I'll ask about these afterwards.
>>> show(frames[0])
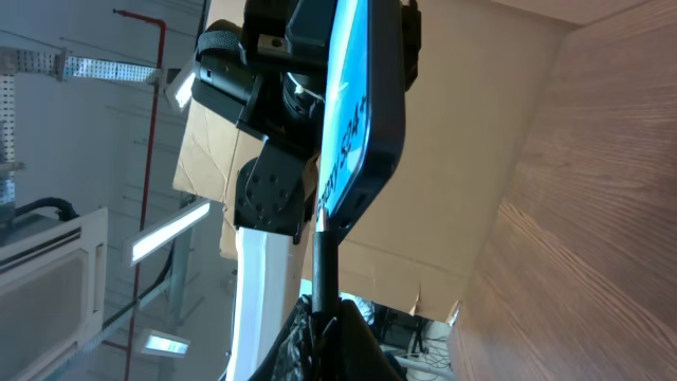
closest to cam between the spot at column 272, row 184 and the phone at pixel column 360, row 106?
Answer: the phone at pixel column 360, row 106
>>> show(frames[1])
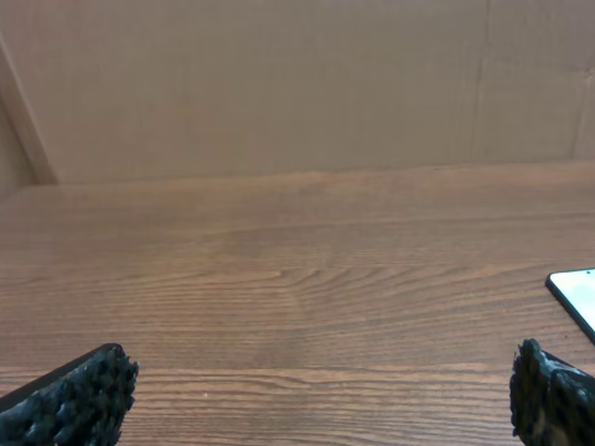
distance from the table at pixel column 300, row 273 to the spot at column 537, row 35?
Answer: About 0.44 m, straight-line.
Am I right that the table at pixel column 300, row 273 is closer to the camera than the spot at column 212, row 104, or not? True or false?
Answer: True
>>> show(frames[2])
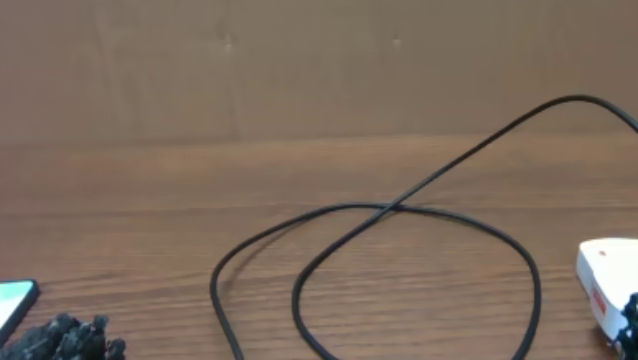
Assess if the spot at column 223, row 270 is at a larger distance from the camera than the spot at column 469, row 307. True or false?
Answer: True
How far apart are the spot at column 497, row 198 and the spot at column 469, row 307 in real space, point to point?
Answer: The distance is about 0.15 m.
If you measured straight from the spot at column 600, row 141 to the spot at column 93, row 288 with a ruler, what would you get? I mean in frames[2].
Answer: Best guess: 0.52 m.
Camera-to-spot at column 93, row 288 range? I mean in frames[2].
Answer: It's 0.44 m away.
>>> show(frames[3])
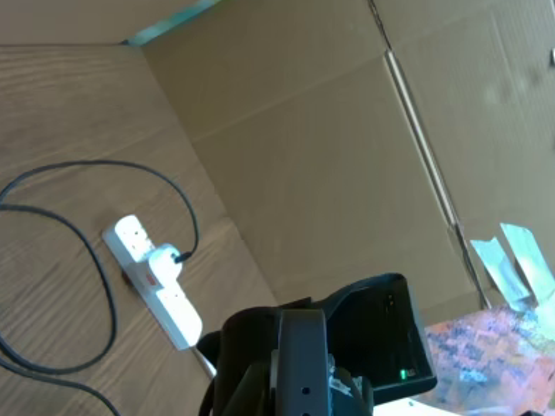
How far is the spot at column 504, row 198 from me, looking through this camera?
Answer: It's 0.91 m away.
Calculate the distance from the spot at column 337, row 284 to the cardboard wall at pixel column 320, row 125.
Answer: Estimated: 0.36 m.
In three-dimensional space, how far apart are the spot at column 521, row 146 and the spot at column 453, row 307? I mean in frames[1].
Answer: Close to 0.36 m.
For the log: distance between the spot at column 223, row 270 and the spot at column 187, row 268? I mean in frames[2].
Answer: Somewhere around 0.03 m.
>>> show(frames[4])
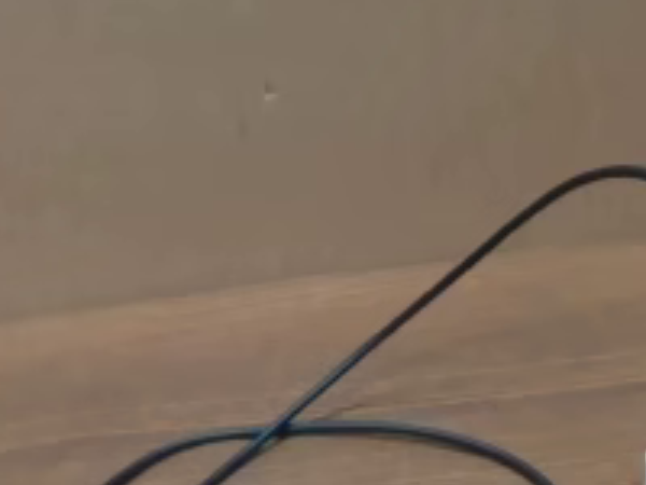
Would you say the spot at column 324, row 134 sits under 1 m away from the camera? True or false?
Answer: True
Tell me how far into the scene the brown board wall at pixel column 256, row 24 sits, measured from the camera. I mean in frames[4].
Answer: About 0.59 m.
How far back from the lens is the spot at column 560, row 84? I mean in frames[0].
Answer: That's 0.69 m.
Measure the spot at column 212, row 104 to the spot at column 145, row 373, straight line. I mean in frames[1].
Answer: Best guess: 0.40 m.
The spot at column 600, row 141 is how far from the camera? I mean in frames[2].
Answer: Around 0.57 m.
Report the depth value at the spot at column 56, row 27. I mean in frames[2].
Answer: Approximately 0.64 m.
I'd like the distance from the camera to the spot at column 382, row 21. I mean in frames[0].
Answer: Maybe 0.07 m.
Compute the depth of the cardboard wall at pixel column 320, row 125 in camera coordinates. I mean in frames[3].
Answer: The camera is 0.93 m from the cardboard wall at pixel column 320, row 125.
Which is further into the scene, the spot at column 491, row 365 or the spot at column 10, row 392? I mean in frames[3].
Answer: It would be the spot at column 491, row 365.
